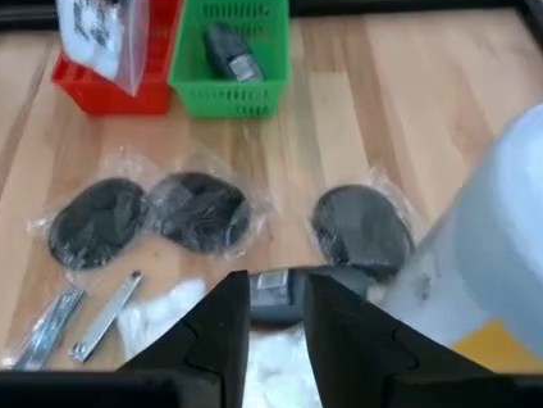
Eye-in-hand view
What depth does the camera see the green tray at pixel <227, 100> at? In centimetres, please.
41 centimetres
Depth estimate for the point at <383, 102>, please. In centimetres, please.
46 centimetres
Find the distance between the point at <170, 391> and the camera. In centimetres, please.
3 centimetres
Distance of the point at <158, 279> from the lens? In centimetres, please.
34 centimetres
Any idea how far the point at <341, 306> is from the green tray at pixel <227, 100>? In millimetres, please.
351 millimetres
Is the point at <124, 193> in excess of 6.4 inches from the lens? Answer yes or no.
yes
